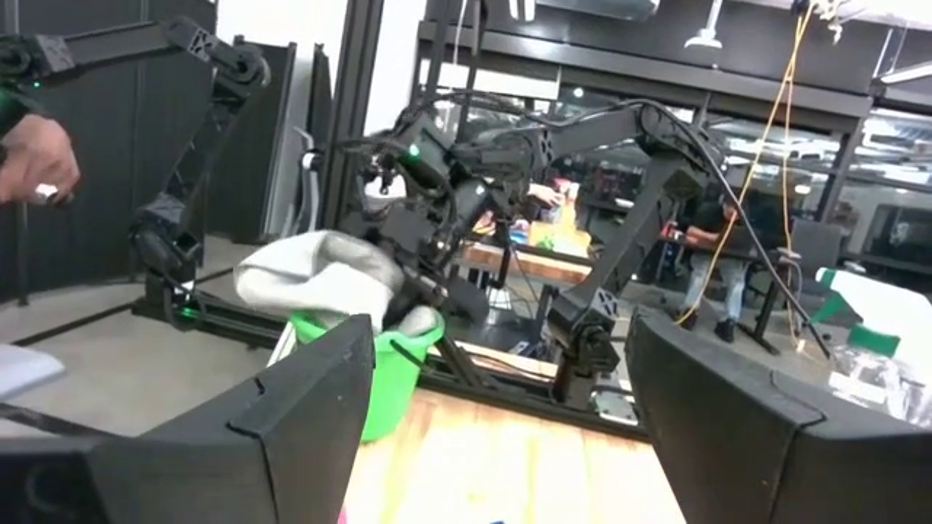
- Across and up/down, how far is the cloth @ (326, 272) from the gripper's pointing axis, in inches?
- Left: 5.7 inches, down: 4.8 inches.
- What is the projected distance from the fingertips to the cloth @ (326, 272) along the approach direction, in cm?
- About 33.2 centimeters.
